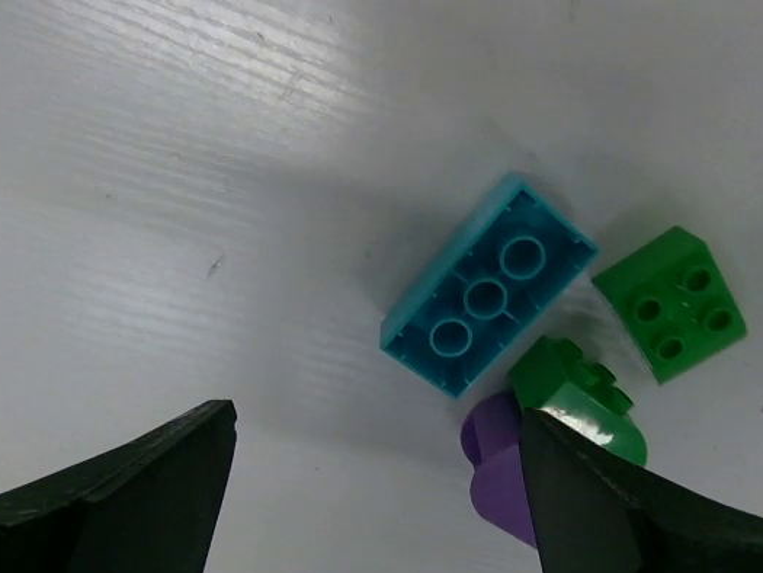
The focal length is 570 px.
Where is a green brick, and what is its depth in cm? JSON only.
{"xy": [673, 303], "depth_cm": 17.4}
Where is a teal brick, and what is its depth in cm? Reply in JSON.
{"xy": [489, 287], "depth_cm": 17.5}
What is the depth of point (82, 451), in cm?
22.0
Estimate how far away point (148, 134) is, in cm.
16.9
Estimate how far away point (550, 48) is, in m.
0.16
